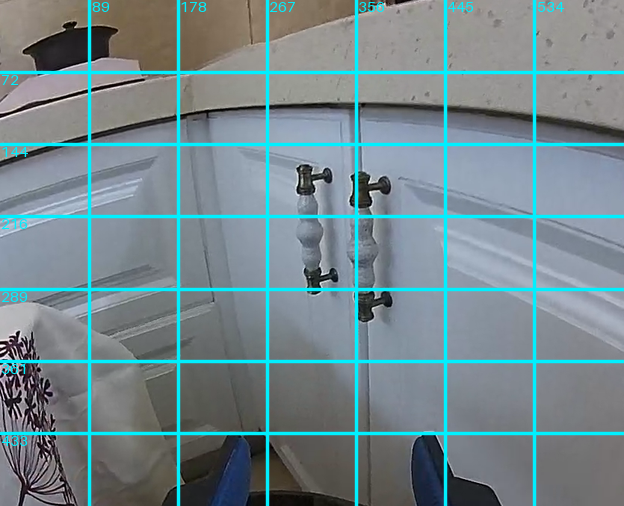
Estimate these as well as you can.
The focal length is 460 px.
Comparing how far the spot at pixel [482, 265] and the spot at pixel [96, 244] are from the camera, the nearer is the spot at pixel [482, 265].
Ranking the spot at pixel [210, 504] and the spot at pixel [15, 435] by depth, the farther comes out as the spot at pixel [15, 435].
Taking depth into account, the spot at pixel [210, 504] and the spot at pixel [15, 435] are 243 mm apart.
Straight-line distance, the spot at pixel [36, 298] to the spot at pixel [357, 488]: 542 mm.
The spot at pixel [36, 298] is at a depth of 613 mm.
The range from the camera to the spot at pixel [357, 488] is 513 mm.
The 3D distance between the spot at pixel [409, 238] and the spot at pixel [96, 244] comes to 509 mm.
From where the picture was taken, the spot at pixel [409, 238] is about 324 mm away.
